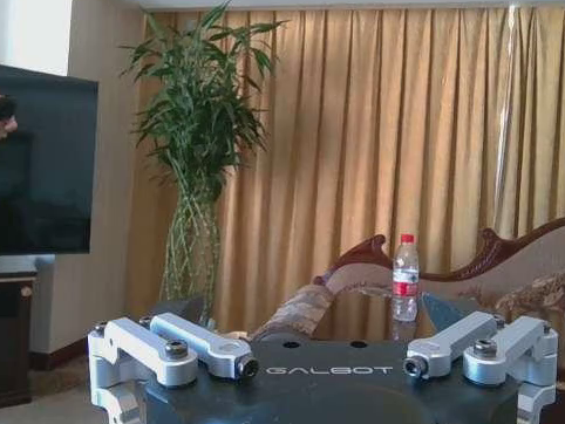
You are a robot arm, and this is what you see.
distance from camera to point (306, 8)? about 3.13m
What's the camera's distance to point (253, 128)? about 2.73m
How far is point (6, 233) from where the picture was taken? about 2.29m
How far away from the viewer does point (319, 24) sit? about 3.11m
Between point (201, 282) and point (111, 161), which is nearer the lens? point (201, 282)
